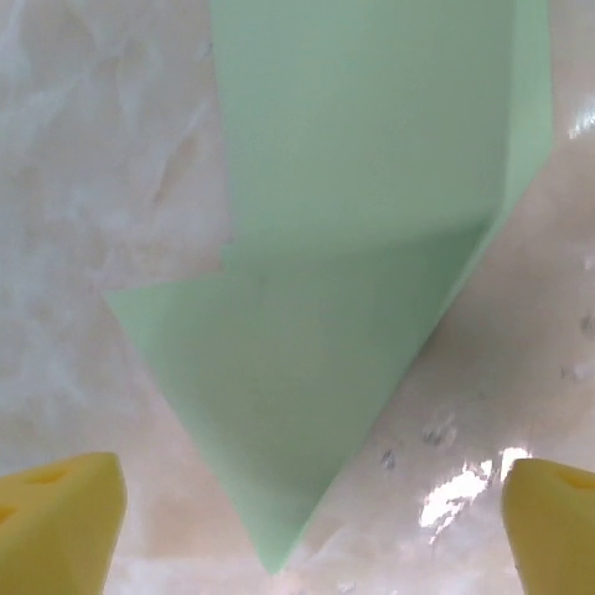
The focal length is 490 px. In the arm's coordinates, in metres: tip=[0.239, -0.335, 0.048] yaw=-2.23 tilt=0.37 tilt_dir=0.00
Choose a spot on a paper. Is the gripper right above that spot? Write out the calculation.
Paper: at (388, 120)
Going straight down, the gripper lands at: (347, 409)
Offset right in the picture ≈ 0.010 m
Offset up in the picture ≈ 0.072 m
Picture right, in the arm's axes = (cos(yaw), sin(yaw)) = (cos(-2.23), sin(-2.23)) = (-0.612, -0.790)
Picture up, in the arm's axes = (-sin(yaw), cos(yaw)) = (0.790, -0.612)
Move = offset right × picture right + offset up × picture up = 0.010 × (-0.612, -0.790) + 0.072 × (0.790, -0.612) = (0.051, -0.052) m
New position = tip + move = (0.239, -0.335) + (0.051, -0.052) = (0.290, -0.387) m
Length of the move = √(0.051² + (-0.052)²) = 0.073 m
Lined up (within 0.02 m)? 0.073 ≥ 0.02, so no
